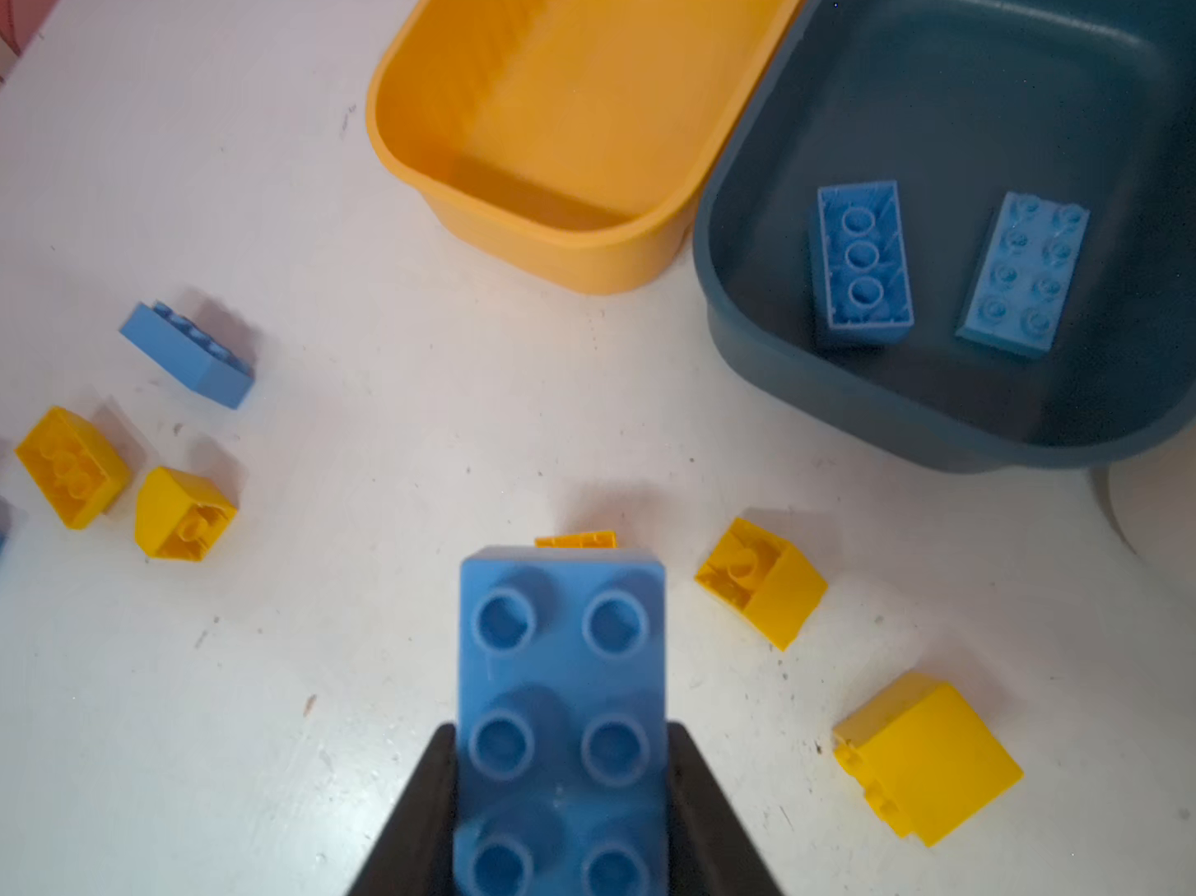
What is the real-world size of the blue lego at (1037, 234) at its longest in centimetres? 6.7
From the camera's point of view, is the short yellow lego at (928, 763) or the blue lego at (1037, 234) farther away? blue lego
